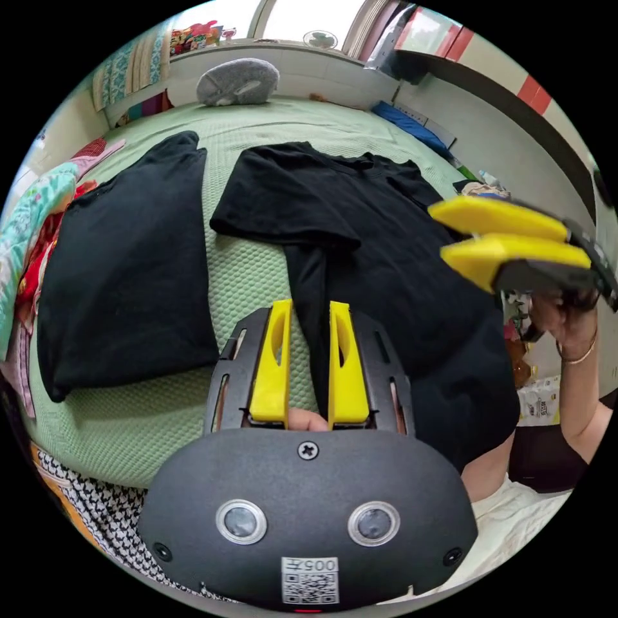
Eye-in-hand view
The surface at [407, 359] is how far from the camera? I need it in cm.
18.3 cm
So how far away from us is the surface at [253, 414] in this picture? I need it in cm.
6.1 cm
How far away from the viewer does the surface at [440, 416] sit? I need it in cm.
16.1 cm
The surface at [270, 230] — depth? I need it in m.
0.192 m
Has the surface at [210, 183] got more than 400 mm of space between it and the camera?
No
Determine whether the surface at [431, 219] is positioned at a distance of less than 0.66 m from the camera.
Yes
